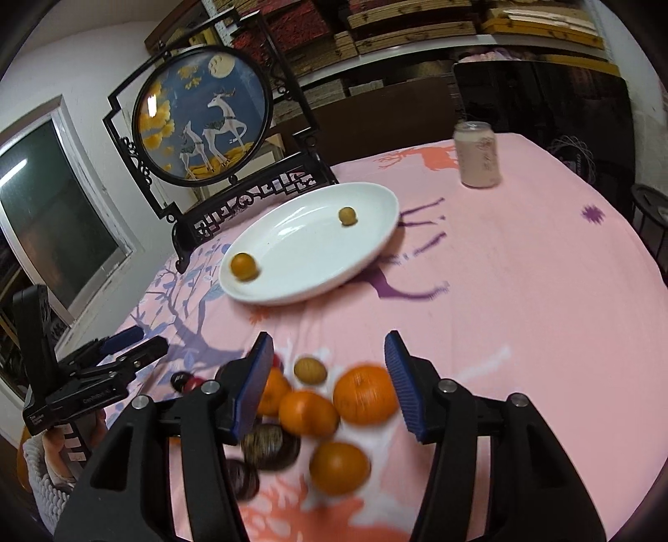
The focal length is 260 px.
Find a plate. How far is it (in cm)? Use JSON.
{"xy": [367, 258], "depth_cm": 23.9}
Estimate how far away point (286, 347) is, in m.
0.234
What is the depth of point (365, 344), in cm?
20.7
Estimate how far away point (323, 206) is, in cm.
41.1
